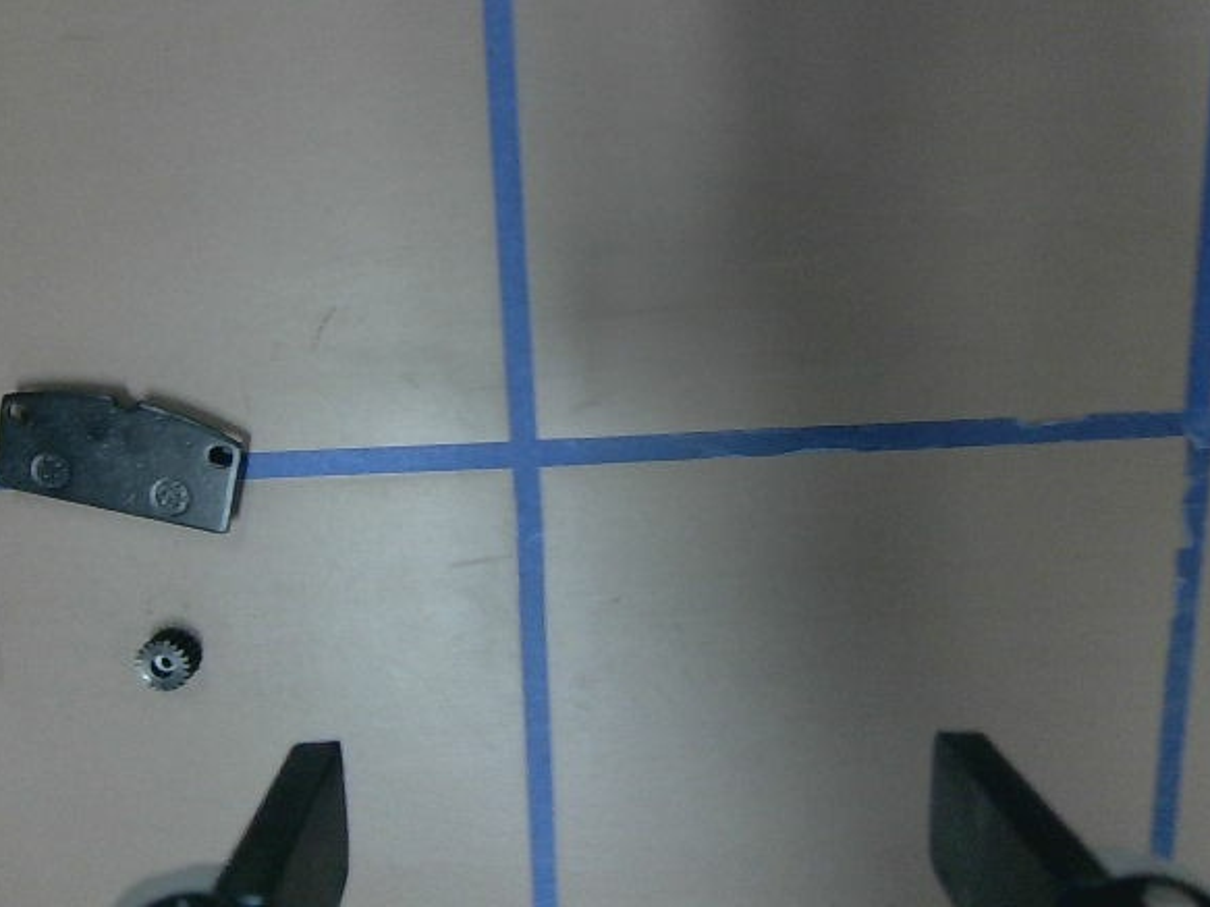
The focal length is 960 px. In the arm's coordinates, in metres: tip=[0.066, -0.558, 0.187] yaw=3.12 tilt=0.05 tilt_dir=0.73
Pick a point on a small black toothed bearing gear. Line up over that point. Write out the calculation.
Small black toothed bearing gear: at (171, 656)
Spot straight below the gripper: (614, 491)
Gap right in the picture ≈ -0.167 m
Gap up in the picture ≈ -0.060 m
Picture right, in the arm's axes = (cos(yaw), sin(yaw)) = (cos(3.12), sin(3.12)) = (-1.000, 0.022)
Picture up, in the arm's axes = (-sin(yaw), cos(yaw)) = (-0.022, -1.000)
Move = gap right × picture right + gap up × picture up = -0.167 × (-1.000, 0.022) + (-0.060) × (-0.022, -1.000) = (0.168, 0.056) m
Goal = tip + move = (0.066, -0.558) + (0.168, 0.056) = (0.234, -0.502) m
Length of the move = √(0.168² + 0.056²) = 0.177 m
Already lined up (within 0.02 m)? 0.177 ≥ 0.02, so no
